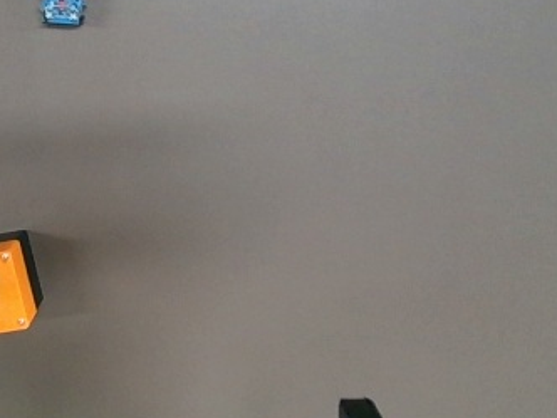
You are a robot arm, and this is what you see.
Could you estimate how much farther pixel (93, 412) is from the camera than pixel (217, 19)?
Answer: 3.9 inches
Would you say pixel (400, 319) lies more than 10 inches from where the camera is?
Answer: yes
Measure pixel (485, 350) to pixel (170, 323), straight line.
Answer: 13.0 inches
